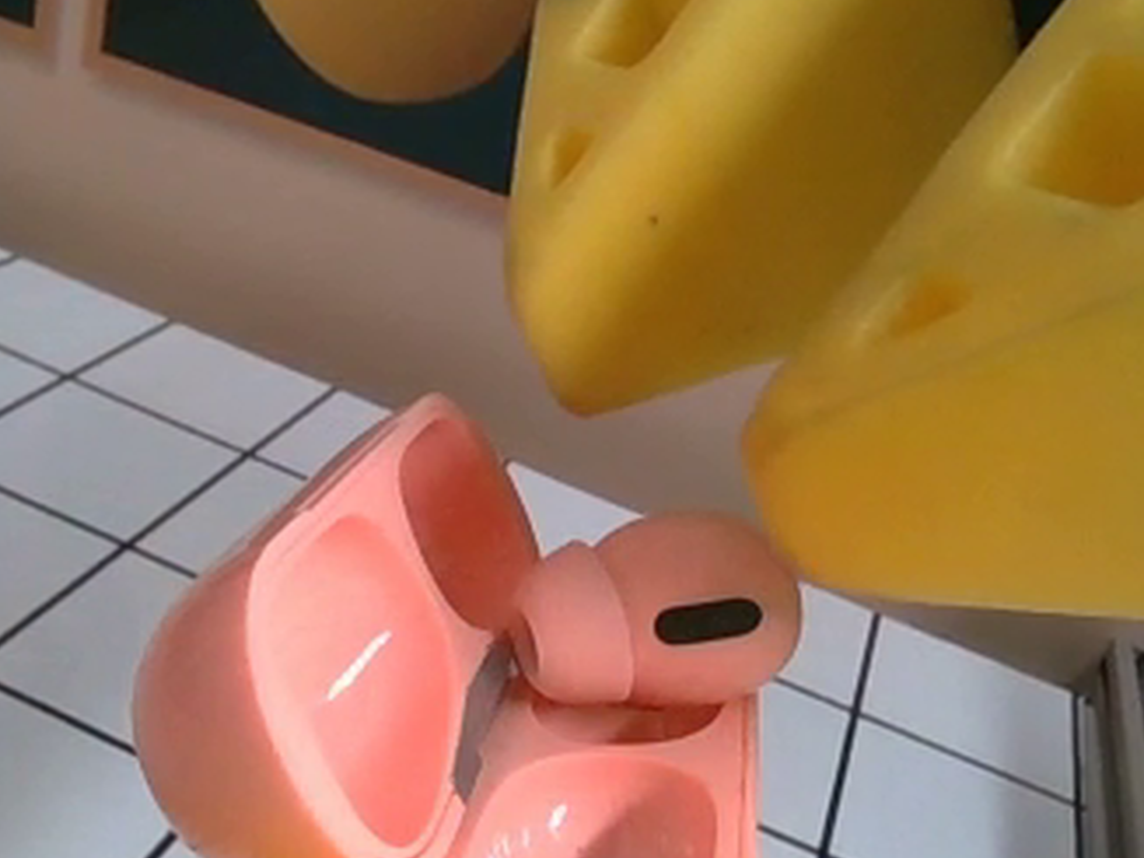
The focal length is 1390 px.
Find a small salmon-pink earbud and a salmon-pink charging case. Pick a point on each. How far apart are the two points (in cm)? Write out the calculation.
Small salmon-pink earbud: pixel (673, 614), depth ≈ 10.4 cm
Salmon-pink charging case: pixel (379, 600), depth ≈ 9.4 cm
Offset in the image plane ≈ 2.1 cm
Depth offset = 10.4 - 9.4 = 1.0 cm
Distance = sqrt(offset in the image plane^2 + depth offset^2) = sqrt(2.1^2 + 1.0^2) = 2.3 cm
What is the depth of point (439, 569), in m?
0.10
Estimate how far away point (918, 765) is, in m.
0.58
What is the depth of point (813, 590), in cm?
68.3
